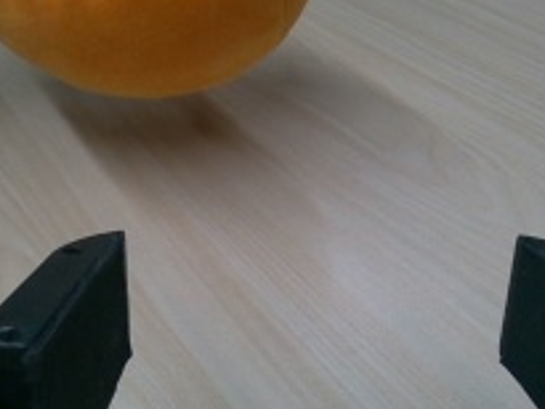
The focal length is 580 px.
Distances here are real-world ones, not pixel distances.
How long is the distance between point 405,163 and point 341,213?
42 millimetres

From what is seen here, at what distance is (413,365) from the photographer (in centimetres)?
18.4

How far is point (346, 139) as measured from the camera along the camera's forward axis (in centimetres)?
27.2

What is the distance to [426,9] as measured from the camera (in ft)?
1.18

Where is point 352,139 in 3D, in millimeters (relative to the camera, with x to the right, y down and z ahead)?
(37, -30, 272)

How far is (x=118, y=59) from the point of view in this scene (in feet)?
0.68

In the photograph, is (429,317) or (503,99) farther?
(503,99)

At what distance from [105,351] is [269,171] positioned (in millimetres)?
177

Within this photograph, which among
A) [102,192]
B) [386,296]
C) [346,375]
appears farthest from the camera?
[102,192]

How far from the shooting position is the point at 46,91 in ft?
1.07

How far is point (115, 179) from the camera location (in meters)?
0.27

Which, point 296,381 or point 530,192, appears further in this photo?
point 530,192

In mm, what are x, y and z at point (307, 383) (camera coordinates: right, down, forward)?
(11, 57, 182)

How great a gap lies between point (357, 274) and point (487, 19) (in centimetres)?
20.9

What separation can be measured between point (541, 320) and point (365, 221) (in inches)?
5.52

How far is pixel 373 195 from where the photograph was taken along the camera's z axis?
0.24 meters

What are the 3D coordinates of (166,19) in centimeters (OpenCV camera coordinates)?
(-3.6, -6.3, 19.7)

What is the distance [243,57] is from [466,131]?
0.376ft

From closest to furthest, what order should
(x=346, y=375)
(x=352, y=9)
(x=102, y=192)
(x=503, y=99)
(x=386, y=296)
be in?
1. (x=346, y=375)
2. (x=386, y=296)
3. (x=102, y=192)
4. (x=503, y=99)
5. (x=352, y=9)

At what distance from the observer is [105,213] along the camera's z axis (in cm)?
24.8

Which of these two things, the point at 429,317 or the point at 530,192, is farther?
the point at 530,192

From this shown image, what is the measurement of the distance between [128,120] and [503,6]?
23.3cm

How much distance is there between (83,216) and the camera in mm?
248
